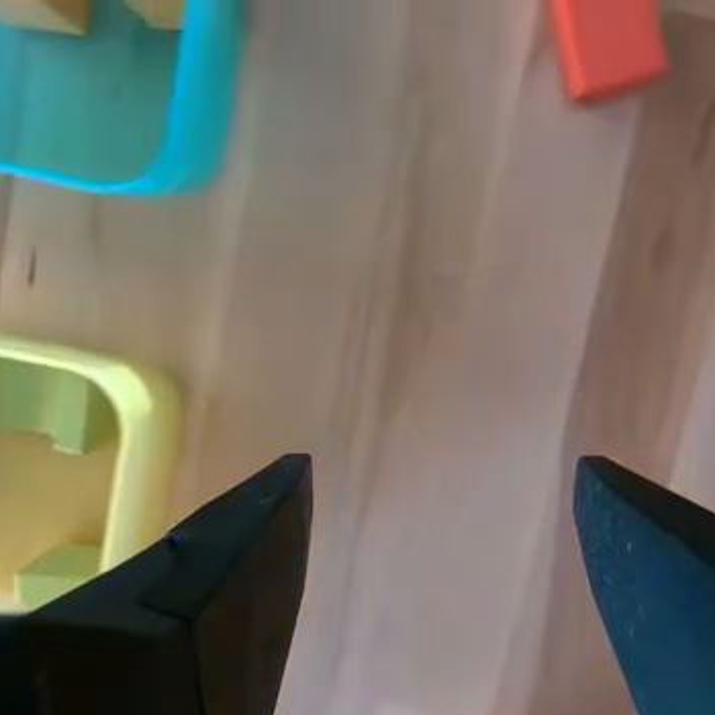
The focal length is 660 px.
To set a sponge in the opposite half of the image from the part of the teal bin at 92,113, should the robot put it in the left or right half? right
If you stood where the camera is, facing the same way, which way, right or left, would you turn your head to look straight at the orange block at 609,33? right
